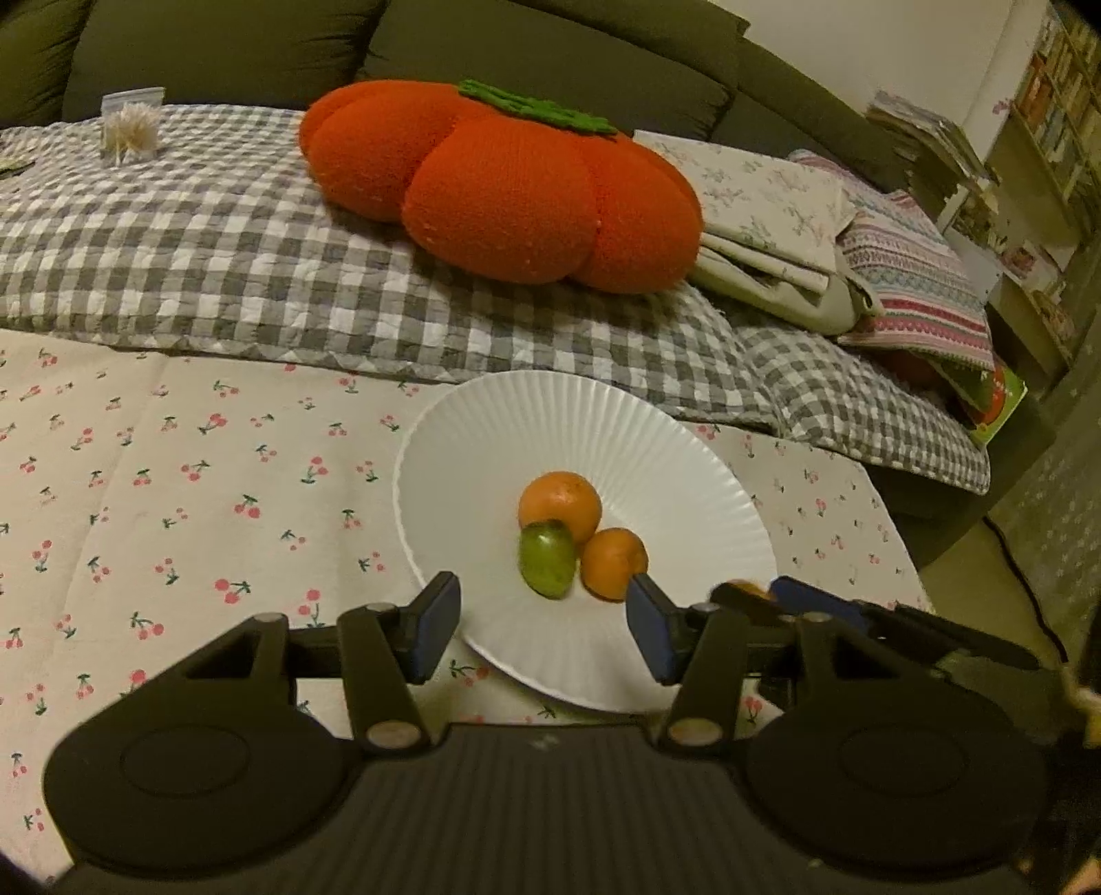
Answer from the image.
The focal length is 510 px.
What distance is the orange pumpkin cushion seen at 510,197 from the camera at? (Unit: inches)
~11.3 in.
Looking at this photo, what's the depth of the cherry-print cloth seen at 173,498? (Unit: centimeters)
~21.2 cm.
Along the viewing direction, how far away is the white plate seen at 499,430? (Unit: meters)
~0.290 m.
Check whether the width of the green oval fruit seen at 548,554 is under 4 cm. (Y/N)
Y.
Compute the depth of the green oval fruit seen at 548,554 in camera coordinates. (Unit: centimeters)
~23.5 cm.
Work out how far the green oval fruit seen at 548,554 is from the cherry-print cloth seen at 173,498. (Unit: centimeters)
~19.4 cm.
